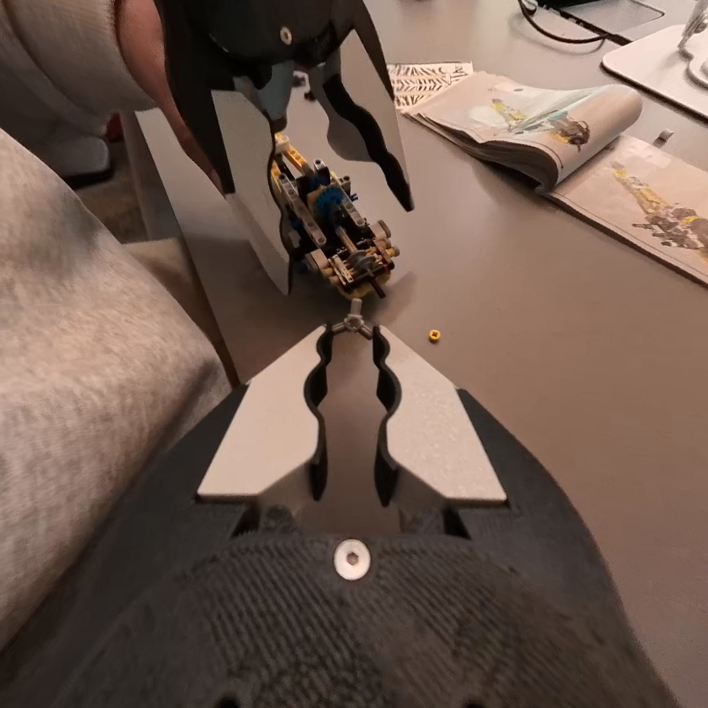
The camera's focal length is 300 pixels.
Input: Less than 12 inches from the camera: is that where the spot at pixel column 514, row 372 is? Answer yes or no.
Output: yes
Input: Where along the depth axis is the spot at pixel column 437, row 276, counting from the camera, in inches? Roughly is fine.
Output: 10 inches
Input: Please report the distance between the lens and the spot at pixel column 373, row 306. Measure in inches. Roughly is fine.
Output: 9 inches
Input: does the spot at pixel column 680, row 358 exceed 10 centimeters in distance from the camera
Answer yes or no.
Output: yes
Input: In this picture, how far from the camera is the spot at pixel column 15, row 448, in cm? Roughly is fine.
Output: 8 centimeters
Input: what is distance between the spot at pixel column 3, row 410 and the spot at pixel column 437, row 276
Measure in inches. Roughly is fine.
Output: 10 inches
